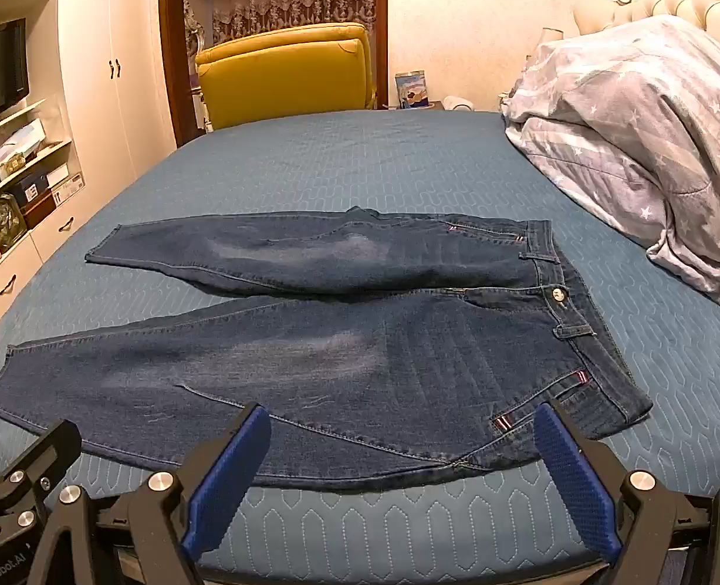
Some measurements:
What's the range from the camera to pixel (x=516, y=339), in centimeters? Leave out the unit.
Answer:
35.0
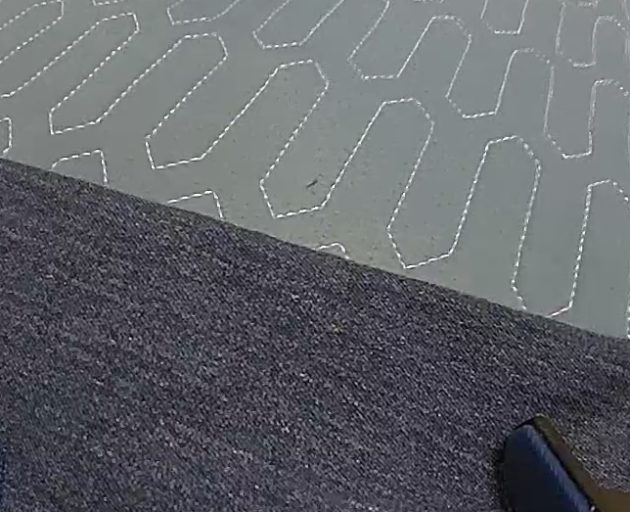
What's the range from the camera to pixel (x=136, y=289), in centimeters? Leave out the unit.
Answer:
15.0
